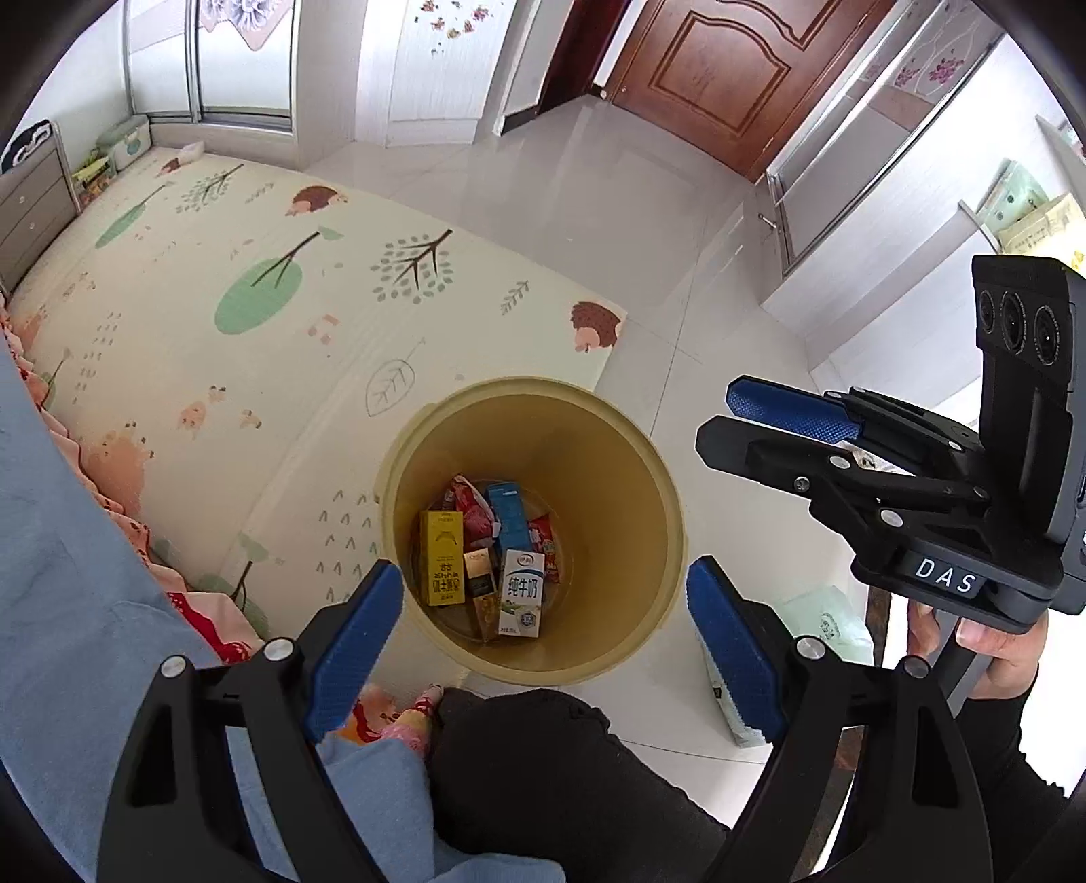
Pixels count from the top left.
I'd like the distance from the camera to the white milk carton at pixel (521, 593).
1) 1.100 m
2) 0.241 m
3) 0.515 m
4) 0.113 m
3
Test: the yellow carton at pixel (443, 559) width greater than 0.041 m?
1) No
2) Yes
2
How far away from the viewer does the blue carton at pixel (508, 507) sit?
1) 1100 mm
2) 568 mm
2
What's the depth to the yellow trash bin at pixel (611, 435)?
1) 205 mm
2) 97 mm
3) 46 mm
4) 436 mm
4
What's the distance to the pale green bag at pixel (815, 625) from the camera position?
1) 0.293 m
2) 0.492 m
2
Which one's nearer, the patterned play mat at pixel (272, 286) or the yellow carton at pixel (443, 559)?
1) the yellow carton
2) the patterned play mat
1
